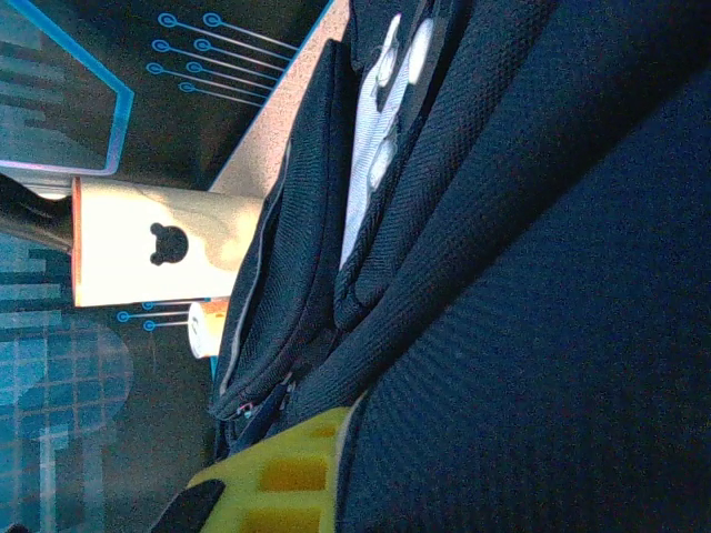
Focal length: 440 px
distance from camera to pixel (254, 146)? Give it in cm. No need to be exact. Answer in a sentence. Pixel (254, 146) is at a depth of 57 centimeters.
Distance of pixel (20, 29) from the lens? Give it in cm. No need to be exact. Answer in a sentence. Pixel (20, 29) is at a depth of 42 centimeters.
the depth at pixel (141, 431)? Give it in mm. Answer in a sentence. In this image, the depth of pixel (141, 431) is roughly 689 millimeters.
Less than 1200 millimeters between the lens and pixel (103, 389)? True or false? True.
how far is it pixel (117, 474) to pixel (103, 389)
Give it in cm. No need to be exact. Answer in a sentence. Measured point to point, pixel (117, 474) and pixel (103, 389) are 13 centimeters apart.
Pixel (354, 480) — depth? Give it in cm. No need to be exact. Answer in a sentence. Pixel (354, 480) lies at roughly 6 centimeters from the camera.
